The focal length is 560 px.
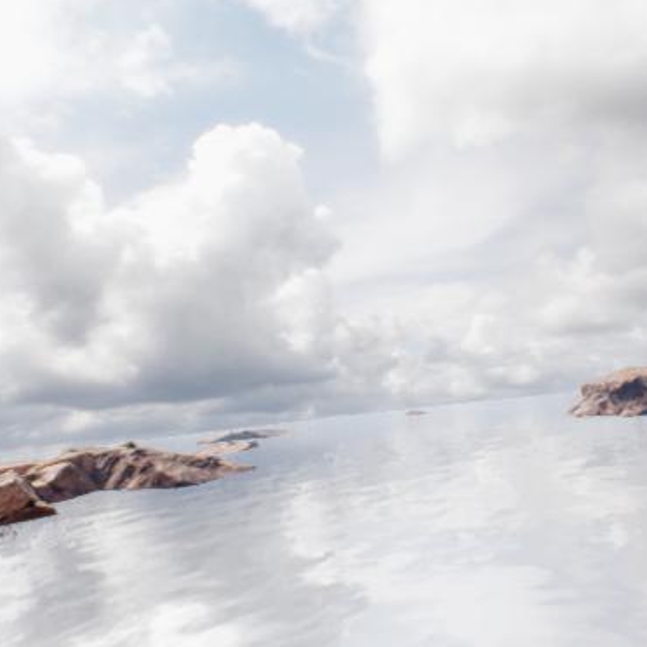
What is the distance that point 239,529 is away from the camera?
74.9 m

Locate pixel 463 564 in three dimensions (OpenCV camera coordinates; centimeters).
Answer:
(1263, 2175, 4813)

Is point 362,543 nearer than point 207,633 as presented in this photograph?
No

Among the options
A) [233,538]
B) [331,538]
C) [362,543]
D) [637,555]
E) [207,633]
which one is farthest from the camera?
[233,538]

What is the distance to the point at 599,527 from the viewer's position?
53.7 meters

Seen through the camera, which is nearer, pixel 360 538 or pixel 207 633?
pixel 207 633

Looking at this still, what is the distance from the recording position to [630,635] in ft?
102

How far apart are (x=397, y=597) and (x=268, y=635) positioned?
1020 centimetres

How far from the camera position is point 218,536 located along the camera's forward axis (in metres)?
72.3

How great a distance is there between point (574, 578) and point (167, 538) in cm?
5314

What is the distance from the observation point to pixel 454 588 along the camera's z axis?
140 feet

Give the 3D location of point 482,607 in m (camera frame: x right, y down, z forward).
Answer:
(11.44, 20.45, 38.31)

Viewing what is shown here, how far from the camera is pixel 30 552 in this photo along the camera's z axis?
7766cm

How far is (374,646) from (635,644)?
605 inches

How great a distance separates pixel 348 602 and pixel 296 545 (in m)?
20.6

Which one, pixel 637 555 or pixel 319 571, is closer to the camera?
pixel 637 555

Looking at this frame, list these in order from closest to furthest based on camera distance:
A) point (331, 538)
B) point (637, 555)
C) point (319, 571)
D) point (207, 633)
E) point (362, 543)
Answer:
point (207, 633), point (637, 555), point (319, 571), point (362, 543), point (331, 538)

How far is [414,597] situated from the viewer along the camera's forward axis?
4191cm

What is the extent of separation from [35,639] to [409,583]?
29.4 metres

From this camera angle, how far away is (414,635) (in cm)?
3543

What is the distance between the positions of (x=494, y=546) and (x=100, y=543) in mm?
53872

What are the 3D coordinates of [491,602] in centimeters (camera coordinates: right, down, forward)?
(1228, 2046, 3899)

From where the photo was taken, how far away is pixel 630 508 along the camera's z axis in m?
59.3
